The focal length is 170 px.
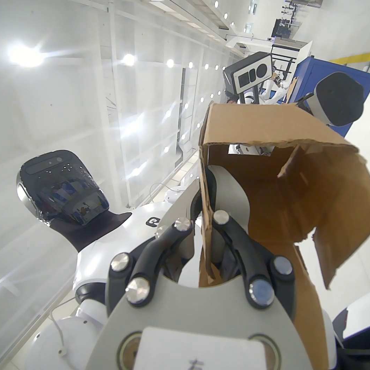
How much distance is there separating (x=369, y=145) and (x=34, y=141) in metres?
4.211

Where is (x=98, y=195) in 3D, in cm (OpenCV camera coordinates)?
(-24.0, 2.9, 48.7)

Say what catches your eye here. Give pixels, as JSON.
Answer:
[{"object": "carton", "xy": [283, 183]}]

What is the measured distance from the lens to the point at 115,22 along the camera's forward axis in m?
3.386

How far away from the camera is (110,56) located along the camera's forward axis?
3573 millimetres

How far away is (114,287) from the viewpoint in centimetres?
6.7

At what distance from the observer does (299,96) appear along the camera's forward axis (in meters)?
1.048

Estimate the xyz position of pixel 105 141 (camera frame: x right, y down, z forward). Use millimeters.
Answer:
(-1852, -1031, 4037)

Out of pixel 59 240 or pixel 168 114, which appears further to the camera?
pixel 168 114

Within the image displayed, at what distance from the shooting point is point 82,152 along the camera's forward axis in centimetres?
370.6

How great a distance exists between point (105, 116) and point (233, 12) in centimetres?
610.5

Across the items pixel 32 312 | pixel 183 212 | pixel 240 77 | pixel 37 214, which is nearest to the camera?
pixel 183 212

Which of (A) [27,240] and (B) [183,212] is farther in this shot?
(A) [27,240]

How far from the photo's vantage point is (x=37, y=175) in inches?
15.95

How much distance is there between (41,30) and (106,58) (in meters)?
1.231

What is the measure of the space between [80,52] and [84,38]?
0.279 m

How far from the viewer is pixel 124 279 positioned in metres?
0.069

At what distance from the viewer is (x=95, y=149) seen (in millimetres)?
3910
